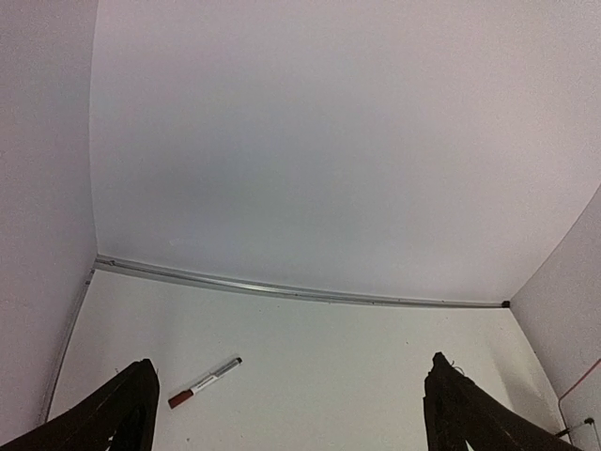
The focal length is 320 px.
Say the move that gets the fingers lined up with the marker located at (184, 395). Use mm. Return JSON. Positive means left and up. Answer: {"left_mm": 160, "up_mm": -319}
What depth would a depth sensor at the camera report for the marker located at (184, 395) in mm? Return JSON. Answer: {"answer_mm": 404}
